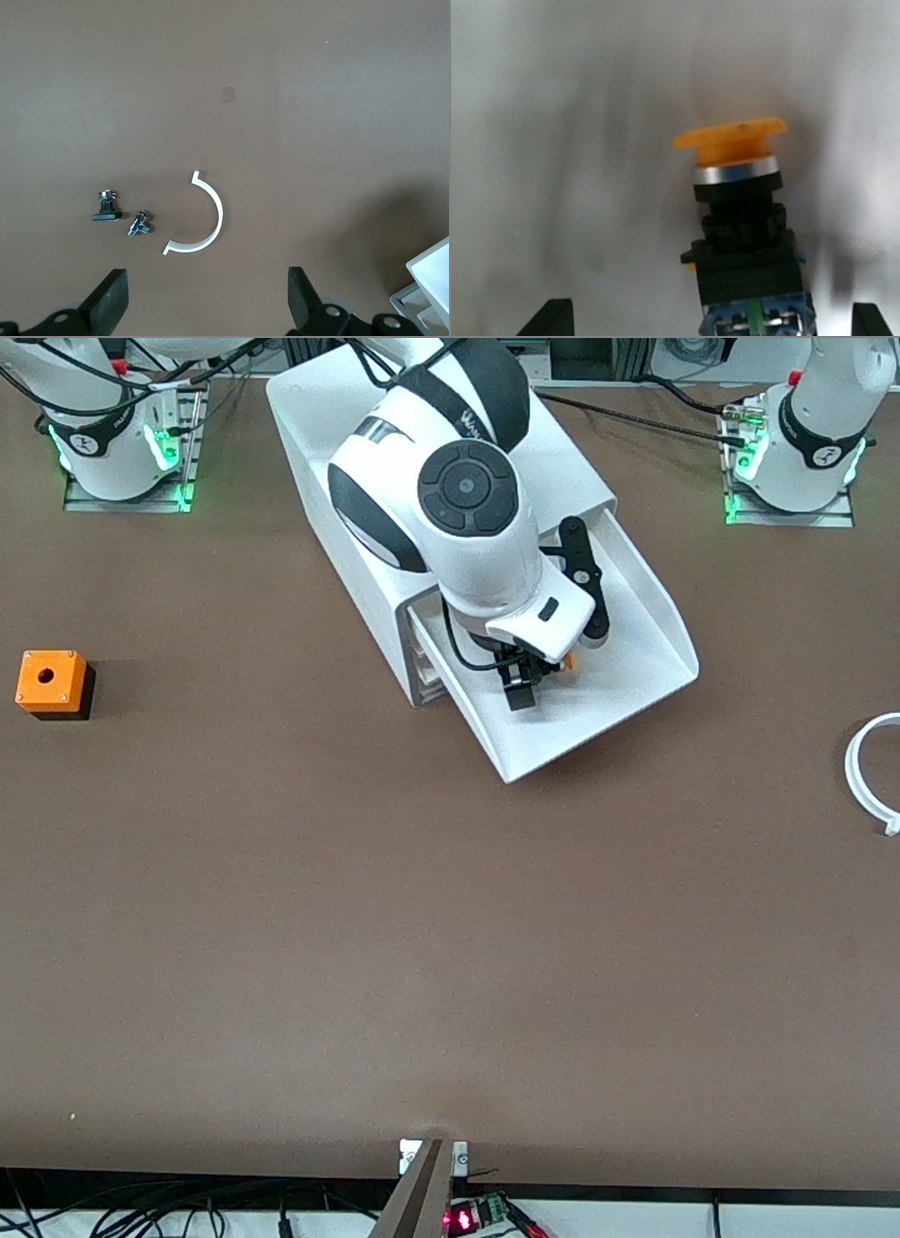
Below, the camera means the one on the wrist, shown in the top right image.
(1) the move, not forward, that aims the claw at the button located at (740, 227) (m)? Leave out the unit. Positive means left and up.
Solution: (-0.008, 0.035)
